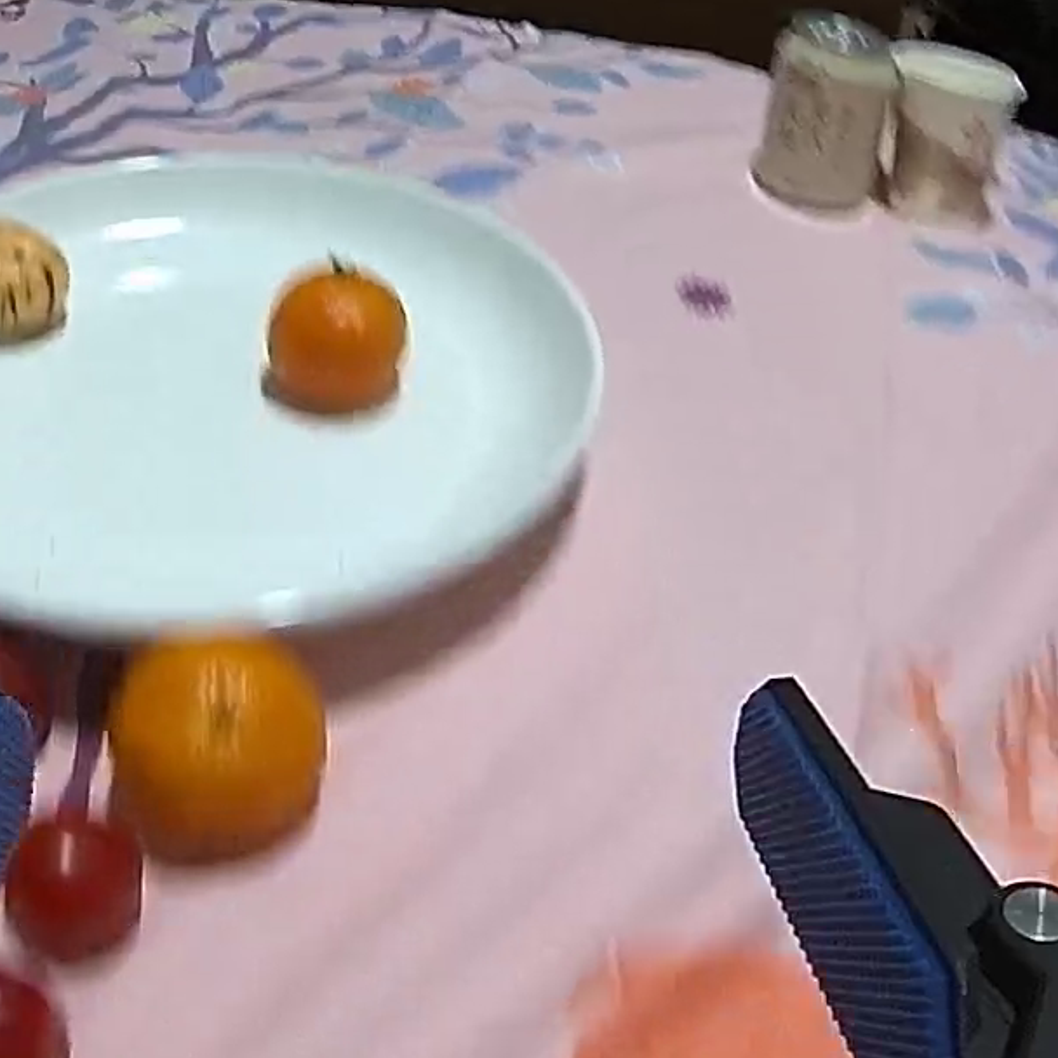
1. To widen the gap between the paper cup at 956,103 and the small orange at 211,716 by nudging only the small orange at 211,716, which side of the small orange at 211,716 do you touch, left or right, in the camera's view?
Right.
2. If you covered the half of the photo that does show the paper cup, which half would stay visible, right or left?
Left.
3. A time-of-flight sensor at the camera times light round trips. Which gives the shorter round trip: the small orange at 211,716 or the paper cup?
The small orange.
4. A rope from the camera is just long enough to reach the small orange at 211,716. Would it reach the paper cup too?
No.
